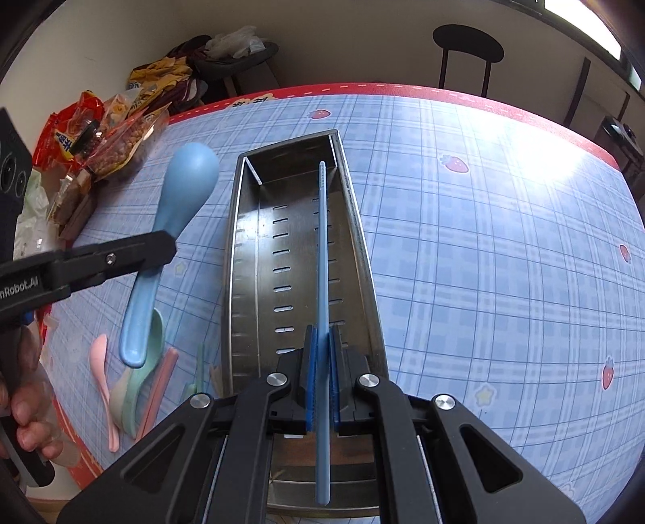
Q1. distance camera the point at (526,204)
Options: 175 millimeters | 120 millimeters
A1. 175 millimeters

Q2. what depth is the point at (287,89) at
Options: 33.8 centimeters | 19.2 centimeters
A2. 33.8 centimeters

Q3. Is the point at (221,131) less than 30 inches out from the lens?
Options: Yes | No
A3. Yes

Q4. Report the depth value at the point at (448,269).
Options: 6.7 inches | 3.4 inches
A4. 6.7 inches

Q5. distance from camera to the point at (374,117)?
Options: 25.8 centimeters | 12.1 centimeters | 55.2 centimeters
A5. 25.8 centimeters

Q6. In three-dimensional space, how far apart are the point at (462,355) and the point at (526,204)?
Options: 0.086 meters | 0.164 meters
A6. 0.164 meters

